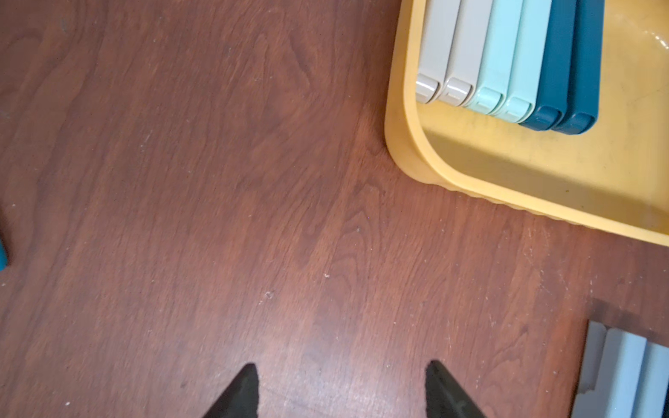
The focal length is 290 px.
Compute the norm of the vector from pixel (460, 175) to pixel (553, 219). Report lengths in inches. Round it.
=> Just about 7 in.
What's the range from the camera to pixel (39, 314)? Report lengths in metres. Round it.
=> Looks like 0.19 m.
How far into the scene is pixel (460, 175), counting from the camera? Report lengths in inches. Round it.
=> It's roughly 7 in from the lens.
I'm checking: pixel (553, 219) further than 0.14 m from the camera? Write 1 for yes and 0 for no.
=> 1
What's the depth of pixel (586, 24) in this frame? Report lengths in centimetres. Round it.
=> Maybe 24 cm.
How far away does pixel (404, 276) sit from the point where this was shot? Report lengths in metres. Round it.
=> Maybe 0.24 m.
